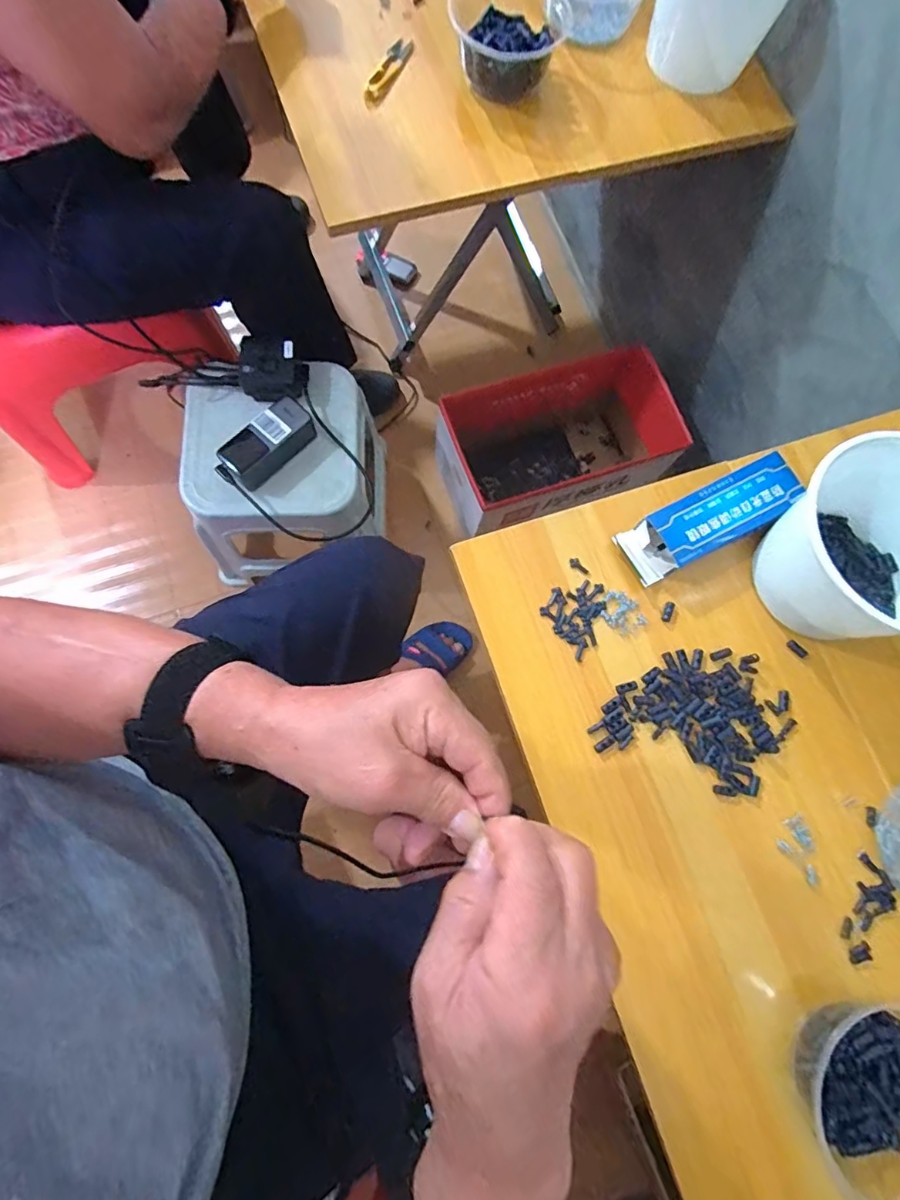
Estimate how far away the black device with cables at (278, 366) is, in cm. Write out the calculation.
Edge pixels: (238, 370), (308, 370)
Physical size across the view ≈ 10.2 cm
Apparent size = 308 − 238 = 70 px
Focal length ≈ 530 px
Distance = focal length × physical size ÷ apparent size = 530 × 10.2 ÷ 70 = 77.2 cm
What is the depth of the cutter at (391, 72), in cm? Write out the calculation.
Edge pixels: (410, 40), (366, 104)
Physical size across the view ≈ 9.6 cm
Apparent size = √((410 − 366)² + (104 − 40)²) = 78 px
Distance = focal length × physical size ÷ apparent size = 530 × 9.6 ÷ 78 = 65.2 cm
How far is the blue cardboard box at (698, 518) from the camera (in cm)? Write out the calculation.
Edge pixels: (628, 561), (796, 476)
Physical size across the view ≈ 17.8 cm
Apparent size = √((796 − 628)² + (561 − 476)²) = 188 px
Distance = focal length × physical size ÷ apparent size = 530 × 17.8 ÷ 188 = 50.2 cm
